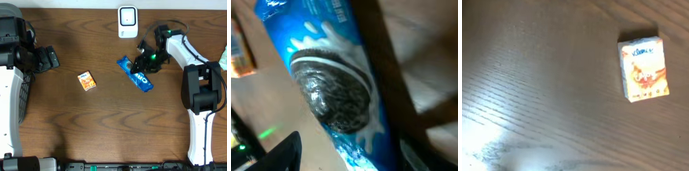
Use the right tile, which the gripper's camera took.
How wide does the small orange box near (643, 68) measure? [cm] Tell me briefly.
Roughly 5.4 cm.
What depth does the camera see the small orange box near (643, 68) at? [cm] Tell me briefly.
Somewhere near 31.4 cm.
